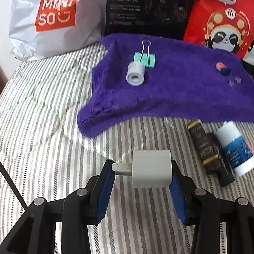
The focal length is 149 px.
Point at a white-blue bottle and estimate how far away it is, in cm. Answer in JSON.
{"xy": [237, 149], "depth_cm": 16.6}
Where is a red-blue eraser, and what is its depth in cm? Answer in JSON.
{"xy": [222, 67], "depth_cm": 30.1}
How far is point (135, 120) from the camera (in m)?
0.206
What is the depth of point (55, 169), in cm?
15.1
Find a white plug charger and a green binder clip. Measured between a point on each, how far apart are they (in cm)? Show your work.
White plug charger: at (152, 169), depth ≈ 9.8 cm
Green binder clip: at (145, 58), depth ≈ 26.8 cm
Offset in the image plane ≈ 16.0 cm
Depth offset = 26.8 - 9.8 = 17.0 cm
Straight-line distance = √(offset in the image plane² + depth offset²) = √(16.0² + 17.0²) = 23.3 cm
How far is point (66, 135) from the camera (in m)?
0.180
